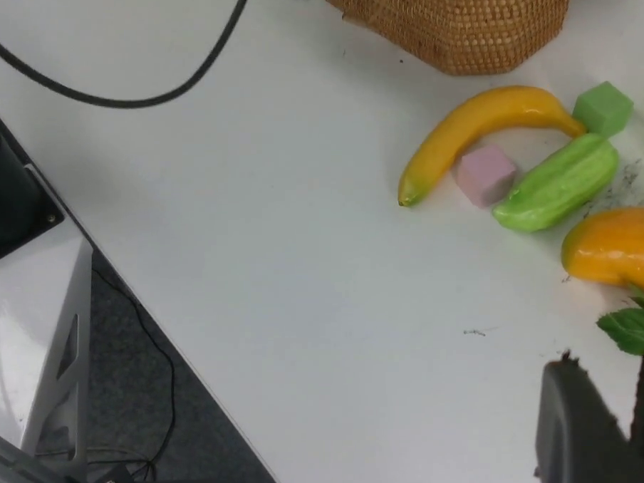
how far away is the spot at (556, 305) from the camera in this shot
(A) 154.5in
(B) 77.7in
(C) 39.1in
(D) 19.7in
(D) 19.7in
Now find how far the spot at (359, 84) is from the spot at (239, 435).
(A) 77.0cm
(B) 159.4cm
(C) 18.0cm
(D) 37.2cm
(D) 37.2cm
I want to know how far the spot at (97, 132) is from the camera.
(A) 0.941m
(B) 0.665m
(B) 0.665m
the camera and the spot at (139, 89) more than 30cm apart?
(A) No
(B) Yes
(B) Yes
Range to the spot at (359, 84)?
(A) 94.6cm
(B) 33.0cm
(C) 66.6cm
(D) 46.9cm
(C) 66.6cm
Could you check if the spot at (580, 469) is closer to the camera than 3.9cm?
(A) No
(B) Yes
(A) No
